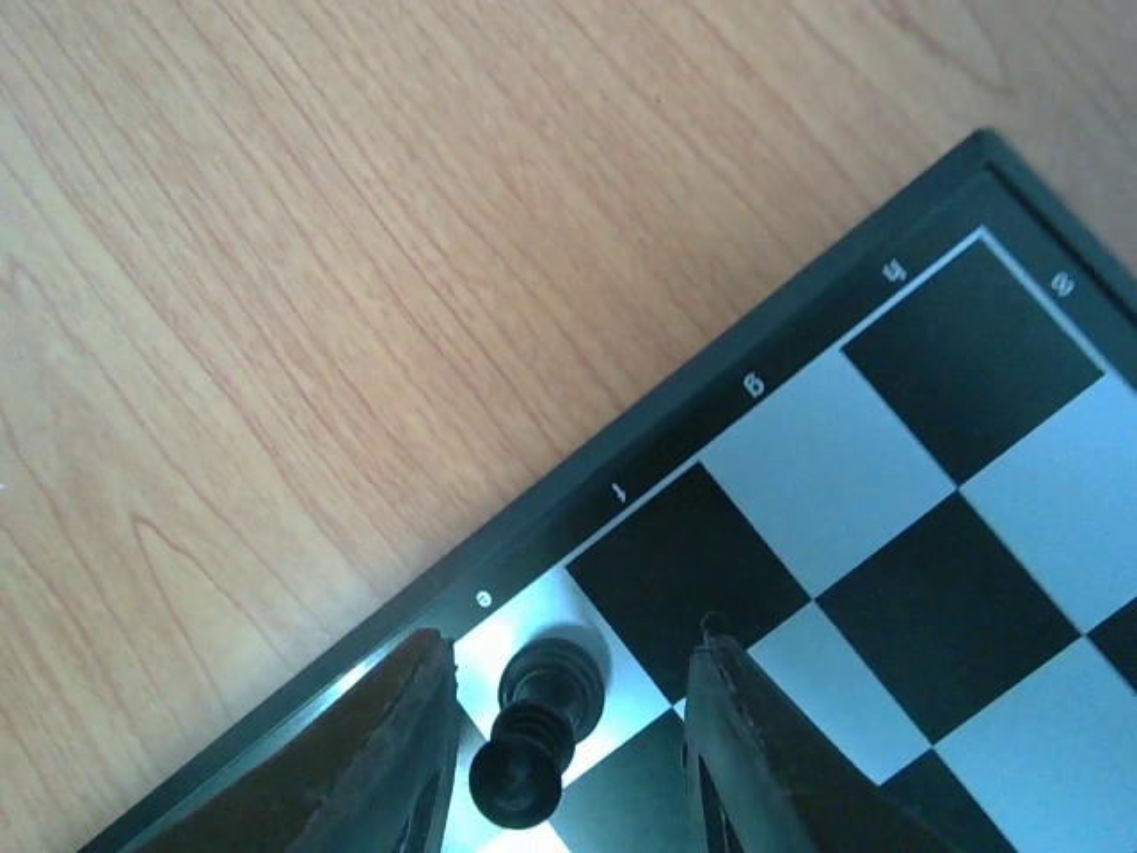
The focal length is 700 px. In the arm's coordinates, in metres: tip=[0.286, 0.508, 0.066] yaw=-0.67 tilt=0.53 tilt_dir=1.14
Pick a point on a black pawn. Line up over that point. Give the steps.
Black pawn: at (551, 733)
Where the gripper would land: (602, 623)
Gap right in the image ≈ -0.004 m
Gap up in the image ≈ -0.010 m
Image right, in the arm's axes = (cos(yaw), sin(yaw)) = (cos(-0.67), sin(-0.67)) = (0.784, -0.621)
Image up, in the arm's axes = (-sin(yaw), cos(yaw)) = (0.621, 0.784)
Move = gap right × image right + gap up × image up = -0.004 × (0.784, -0.621) + (-0.010) × (0.621, 0.784) = (-0.009, -0.005) m
Goal = tip + move = (0.286, 0.508) + (-0.009, -0.005) = (0.277, 0.503) m
Distance to move = √((-0.009)² + (-0.005)²) = 0.010 m
Lined up to begin with (within 0.02 m)? 0.010 < 0.02, so yes
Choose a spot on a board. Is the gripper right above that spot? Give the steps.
Board: at (882, 484)
Where the gripper would land: (602, 623)
Gap right in the image ≈ 0.049 m
Gap up in the image ≈ 0.025 m
Image right, in the arm's axes = (cos(yaw), sin(yaw)) = (cos(-0.67), sin(-0.67)) = (0.784, -0.621)
Image up, in the arm's axes = (-sin(yaw), cos(yaw)) = (0.621, 0.784)
Move = gap right × image right + gap up × image up = 0.049 × (0.784, -0.621) + 0.025 × (0.621, 0.784) = (0.054, -0.011) m
Goal = tip + move = (0.286, 0.508) + (0.054, -0.011) = (0.340, 0.497) m
Distance to move = √(0.054² + (-0.011)²) = 0.055 m
Lined up (within 0.02 m)? 0.055 ≥ 0.02, so no
